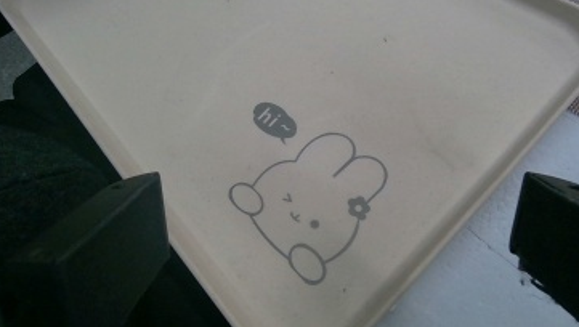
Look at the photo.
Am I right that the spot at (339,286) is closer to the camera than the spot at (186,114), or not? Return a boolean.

True

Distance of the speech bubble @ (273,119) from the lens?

209 millimeters

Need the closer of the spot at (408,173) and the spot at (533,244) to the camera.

The spot at (533,244)

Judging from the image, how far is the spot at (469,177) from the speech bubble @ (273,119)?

113 millimeters

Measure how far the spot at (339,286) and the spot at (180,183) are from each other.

102 millimeters

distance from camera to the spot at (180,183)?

197 millimeters

